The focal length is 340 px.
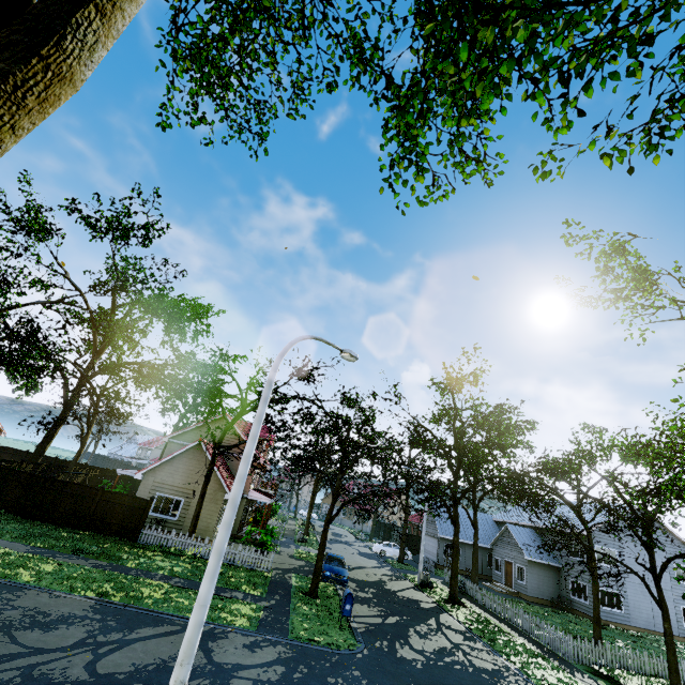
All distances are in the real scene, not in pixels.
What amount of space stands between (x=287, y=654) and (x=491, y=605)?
19191mm

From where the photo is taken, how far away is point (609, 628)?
2553 centimetres

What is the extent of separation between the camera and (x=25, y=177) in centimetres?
2806

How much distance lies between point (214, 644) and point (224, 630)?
4.08 feet

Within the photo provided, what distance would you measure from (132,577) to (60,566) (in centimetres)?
280

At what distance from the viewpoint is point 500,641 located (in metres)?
17.3

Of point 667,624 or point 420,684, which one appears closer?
point 420,684

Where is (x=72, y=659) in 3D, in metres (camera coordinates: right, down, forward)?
(-6.79, 7.98, 8.61)

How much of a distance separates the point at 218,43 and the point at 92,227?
1923 centimetres

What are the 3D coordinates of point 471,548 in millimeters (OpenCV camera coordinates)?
(14486, 23141, 38469)

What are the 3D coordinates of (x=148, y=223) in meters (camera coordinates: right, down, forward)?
(-14.81, -9.10, 26.11)

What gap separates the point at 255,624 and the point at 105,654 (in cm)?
539

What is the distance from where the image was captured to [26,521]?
19109mm

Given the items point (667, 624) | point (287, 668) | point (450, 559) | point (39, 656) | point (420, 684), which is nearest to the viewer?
point (39, 656)

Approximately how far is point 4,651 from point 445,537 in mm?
38438

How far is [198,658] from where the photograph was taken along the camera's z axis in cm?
994

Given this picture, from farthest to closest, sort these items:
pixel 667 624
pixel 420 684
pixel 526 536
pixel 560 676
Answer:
pixel 526 536 > pixel 667 624 > pixel 560 676 > pixel 420 684

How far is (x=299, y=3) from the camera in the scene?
13.0 metres

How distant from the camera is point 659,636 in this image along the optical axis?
26.4 m

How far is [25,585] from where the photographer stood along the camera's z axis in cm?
1211

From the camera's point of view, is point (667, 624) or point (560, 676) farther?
point (667, 624)

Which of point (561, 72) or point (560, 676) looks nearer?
point (561, 72)

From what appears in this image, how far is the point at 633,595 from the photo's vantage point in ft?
90.7
